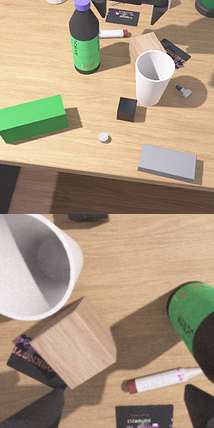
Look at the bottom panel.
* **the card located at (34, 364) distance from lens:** 322 millimetres
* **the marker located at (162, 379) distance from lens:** 299 millimetres
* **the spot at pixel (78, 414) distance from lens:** 344 millimetres
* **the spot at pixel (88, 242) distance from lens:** 270 millimetres
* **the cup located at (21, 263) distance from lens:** 242 millimetres
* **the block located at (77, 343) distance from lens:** 233 millimetres
